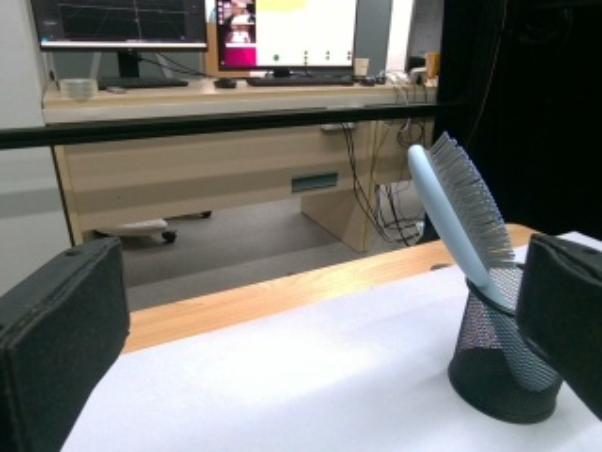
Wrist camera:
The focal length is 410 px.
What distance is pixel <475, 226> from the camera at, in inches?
11.4 in.
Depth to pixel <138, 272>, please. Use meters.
1.694 m.
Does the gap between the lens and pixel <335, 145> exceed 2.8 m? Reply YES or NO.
NO.
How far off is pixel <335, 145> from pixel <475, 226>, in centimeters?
139.2 cm.
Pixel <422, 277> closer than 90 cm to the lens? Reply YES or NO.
YES.
